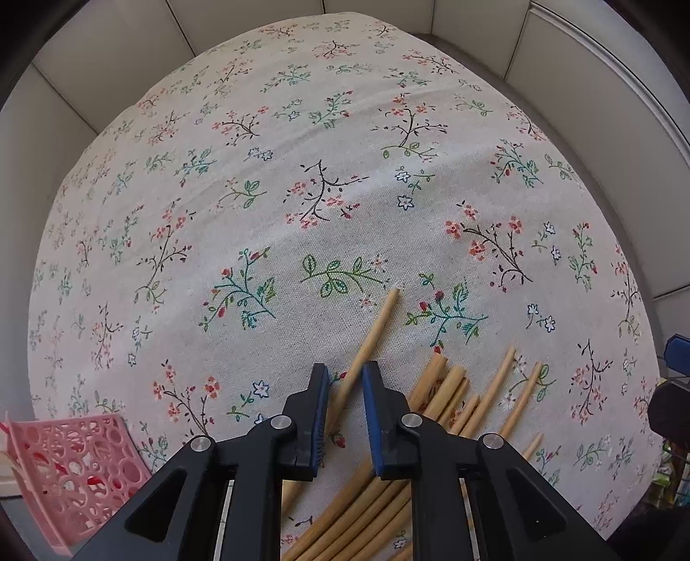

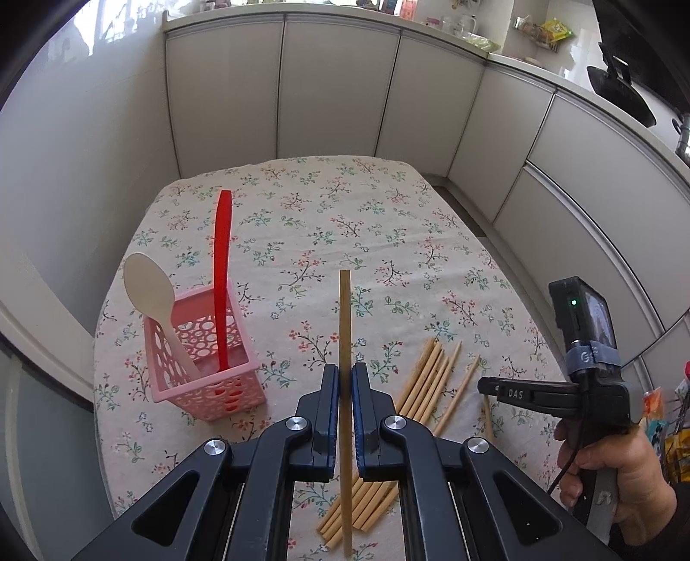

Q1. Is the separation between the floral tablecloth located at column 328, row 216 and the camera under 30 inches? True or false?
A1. True.

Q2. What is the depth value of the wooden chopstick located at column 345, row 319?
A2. Roughly 5.5 inches.

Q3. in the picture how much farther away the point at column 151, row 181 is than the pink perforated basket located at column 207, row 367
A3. Roughly 13.3 inches.

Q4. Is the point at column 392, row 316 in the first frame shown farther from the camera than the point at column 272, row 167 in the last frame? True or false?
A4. False.

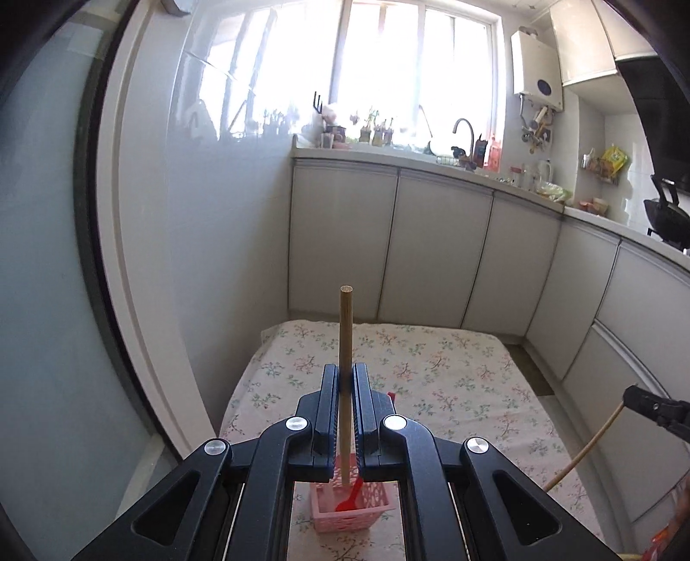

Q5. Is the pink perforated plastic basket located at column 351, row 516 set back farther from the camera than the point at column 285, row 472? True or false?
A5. True.

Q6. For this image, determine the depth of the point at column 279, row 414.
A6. Roughly 15.8 inches.

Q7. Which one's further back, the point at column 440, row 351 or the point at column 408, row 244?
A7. The point at column 408, row 244.

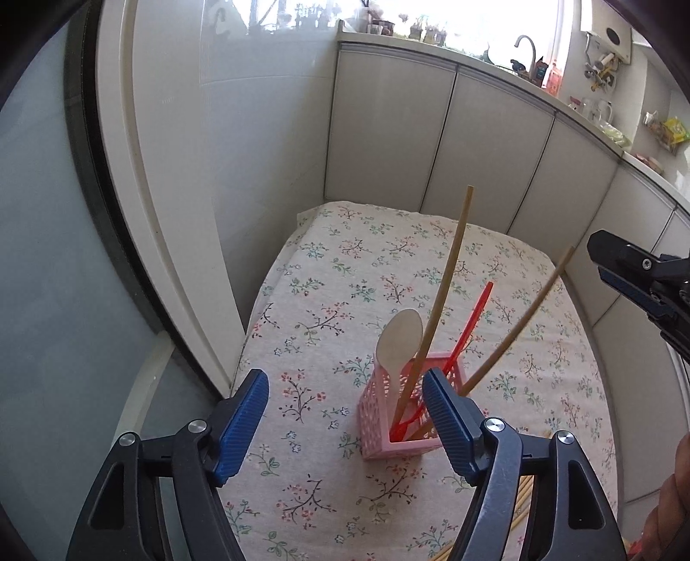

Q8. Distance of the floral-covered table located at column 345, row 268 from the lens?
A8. Roughly 16.5 inches.

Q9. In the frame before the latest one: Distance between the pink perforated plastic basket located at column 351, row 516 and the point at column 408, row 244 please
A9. Roughly 38.0 inches.

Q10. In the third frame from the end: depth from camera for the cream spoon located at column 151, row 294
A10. Roughly 5.9 inches.

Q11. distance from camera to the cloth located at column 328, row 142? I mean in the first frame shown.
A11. Roughly 6.3 inches.

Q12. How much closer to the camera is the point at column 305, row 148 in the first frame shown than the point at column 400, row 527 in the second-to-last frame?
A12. 3.3 inches.

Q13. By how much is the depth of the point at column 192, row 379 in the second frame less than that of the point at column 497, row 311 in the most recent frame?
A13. 8.5 inches.

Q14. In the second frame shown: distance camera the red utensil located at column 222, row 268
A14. Roughly 6.8 inches.

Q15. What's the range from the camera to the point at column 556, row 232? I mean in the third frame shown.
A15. Roughly 36.0 inches.

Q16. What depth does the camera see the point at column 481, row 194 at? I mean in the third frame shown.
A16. Roughly 35.5 inches.

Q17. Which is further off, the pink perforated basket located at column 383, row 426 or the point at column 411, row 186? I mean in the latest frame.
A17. The point at column 411, row 186.

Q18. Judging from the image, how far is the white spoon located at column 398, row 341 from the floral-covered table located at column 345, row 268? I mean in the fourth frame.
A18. Roughly 9.9 inches.

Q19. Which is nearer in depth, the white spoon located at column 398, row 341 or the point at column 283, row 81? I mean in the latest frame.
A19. The white spoon located at column 398, row 341.

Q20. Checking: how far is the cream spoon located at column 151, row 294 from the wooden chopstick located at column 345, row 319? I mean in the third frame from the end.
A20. Roughly 5.4 inches.

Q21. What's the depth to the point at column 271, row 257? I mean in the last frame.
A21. Roughly 26.0 inches.

